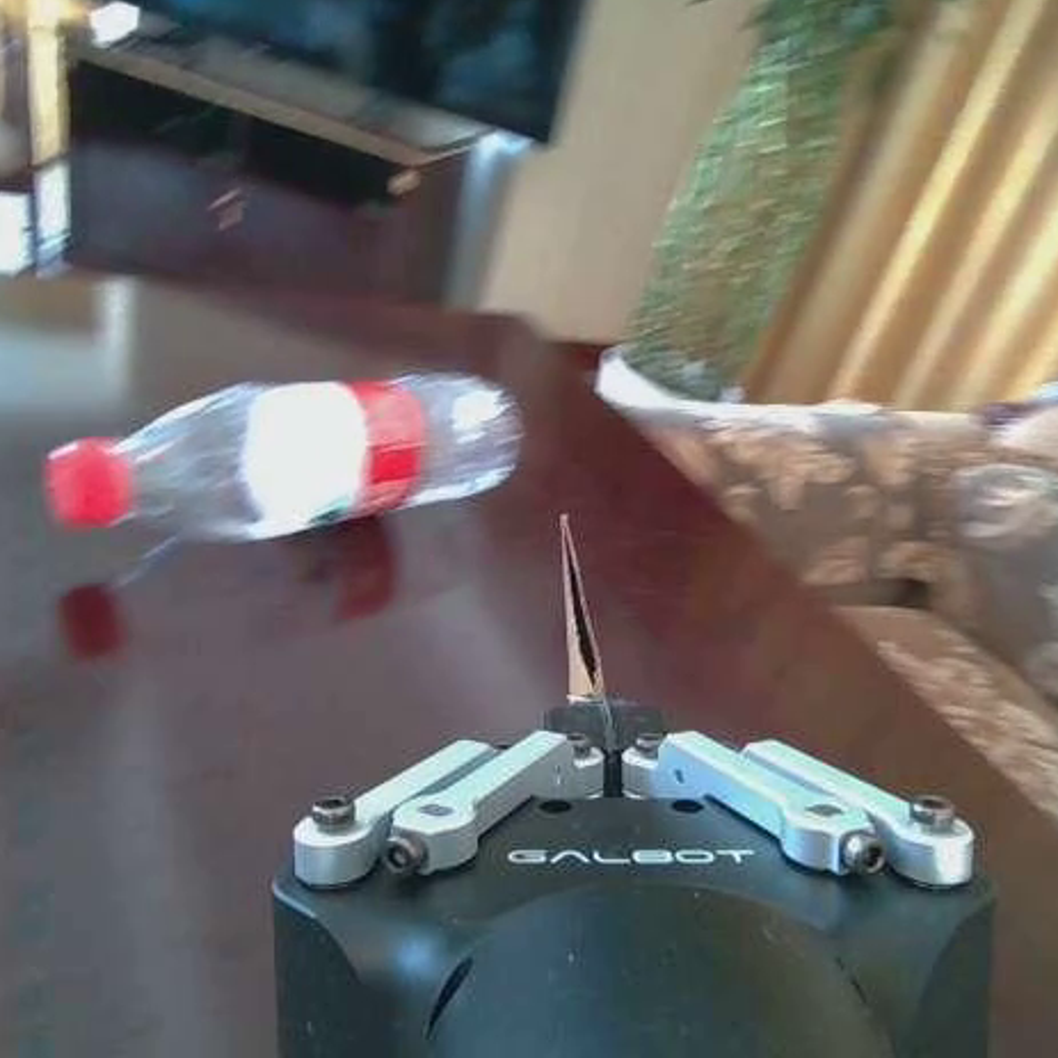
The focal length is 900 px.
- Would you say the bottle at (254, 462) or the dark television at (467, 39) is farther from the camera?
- the dark television
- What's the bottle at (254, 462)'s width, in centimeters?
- 6.3 centimeters
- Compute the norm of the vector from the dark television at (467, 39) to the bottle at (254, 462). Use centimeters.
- 210.7 centimeters
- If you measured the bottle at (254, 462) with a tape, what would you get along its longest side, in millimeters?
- 212 millimeters
